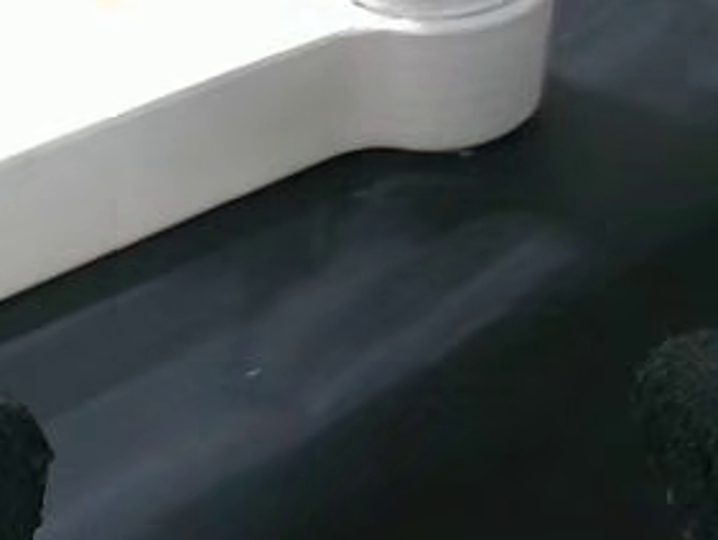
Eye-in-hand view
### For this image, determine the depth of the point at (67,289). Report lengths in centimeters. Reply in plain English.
The camera is separated from the point at (67,289) by 24.4 centimeters.

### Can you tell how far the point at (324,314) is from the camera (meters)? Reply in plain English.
Relative to the camera, the point at (324,314) sits at a depth of 0.230 meters.

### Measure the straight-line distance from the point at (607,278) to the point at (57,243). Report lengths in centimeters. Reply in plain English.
In the real scene, the point at (607,278) and the point at (57,243) are separated by 12.7 centimeters, point to point.

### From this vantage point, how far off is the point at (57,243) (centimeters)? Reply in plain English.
Looking through the camera, the point at (57,243) is about 23.9 centimeters away.

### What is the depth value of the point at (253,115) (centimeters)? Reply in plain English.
In camera coordinates, the point at (253,115) has a depth of 24.3 centimeters.

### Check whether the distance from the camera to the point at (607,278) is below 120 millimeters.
no

